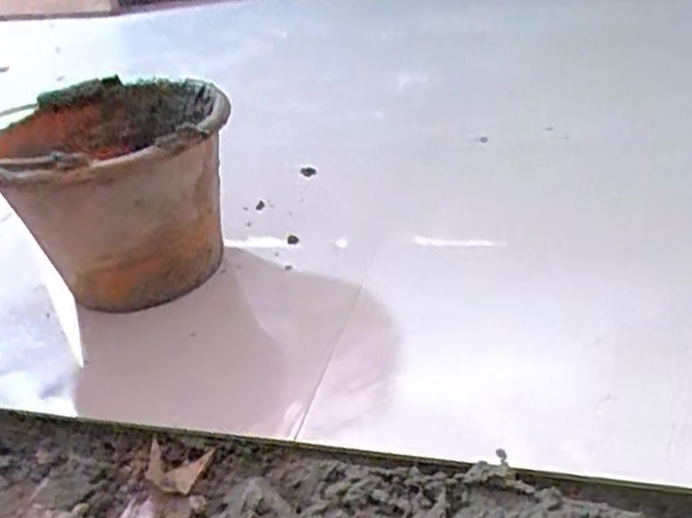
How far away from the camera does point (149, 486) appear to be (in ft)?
2.13

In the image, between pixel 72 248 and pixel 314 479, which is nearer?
pixel 314 479

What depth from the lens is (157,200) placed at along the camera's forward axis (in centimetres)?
80.2

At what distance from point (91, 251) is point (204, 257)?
127 millimetres

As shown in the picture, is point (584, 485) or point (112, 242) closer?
point (584, 485)

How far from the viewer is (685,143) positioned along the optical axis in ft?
2.07

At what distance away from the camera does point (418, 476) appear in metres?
0.60

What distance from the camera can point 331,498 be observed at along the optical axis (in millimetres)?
594

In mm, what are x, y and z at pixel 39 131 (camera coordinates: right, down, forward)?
(-375, -157, 897)

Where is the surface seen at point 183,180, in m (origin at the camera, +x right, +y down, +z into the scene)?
(-0.176, -0.084, 0.796)

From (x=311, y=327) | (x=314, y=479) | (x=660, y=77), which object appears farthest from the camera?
(x=311, y=327)

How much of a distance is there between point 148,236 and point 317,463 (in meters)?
0.35

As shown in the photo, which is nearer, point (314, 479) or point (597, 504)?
point (597, 504)

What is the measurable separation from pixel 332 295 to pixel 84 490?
0.37 m

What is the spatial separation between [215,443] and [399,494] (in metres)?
0.18

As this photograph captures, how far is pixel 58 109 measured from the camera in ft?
3.02

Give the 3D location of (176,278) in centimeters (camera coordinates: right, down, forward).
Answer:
(-19.8, 2.2, 86.2)

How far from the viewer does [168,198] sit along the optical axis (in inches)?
31.63

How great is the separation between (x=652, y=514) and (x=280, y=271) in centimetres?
53.0

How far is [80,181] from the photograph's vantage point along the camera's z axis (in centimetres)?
77.8

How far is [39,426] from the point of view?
72.5cm

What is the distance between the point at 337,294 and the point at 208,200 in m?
0.20

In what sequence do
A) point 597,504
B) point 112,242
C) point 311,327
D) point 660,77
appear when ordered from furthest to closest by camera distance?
point 311,327 > point 112,242 > point 597,504 > point 660,77
